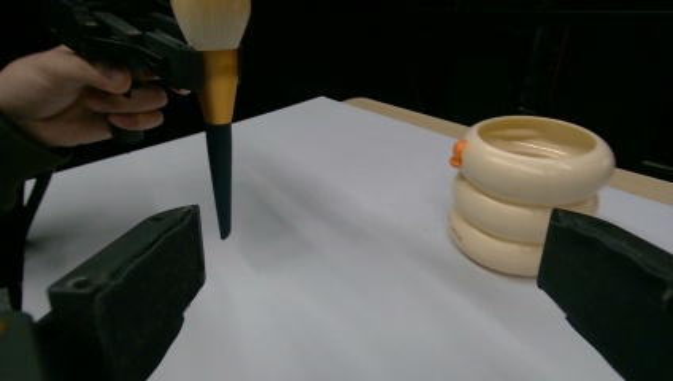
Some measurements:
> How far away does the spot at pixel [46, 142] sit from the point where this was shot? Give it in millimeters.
278 mm
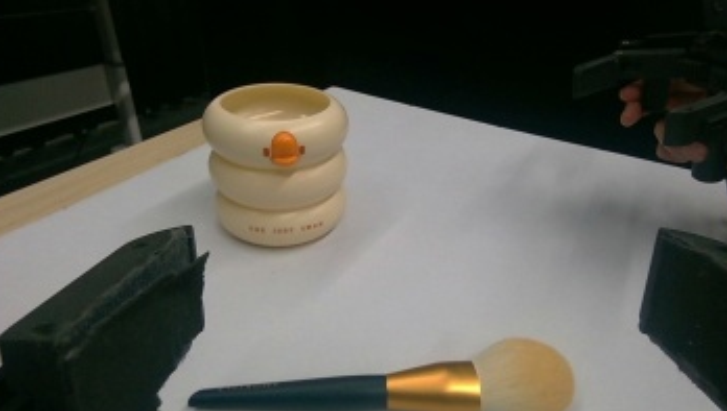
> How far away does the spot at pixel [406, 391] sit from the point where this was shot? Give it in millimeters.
226 mm
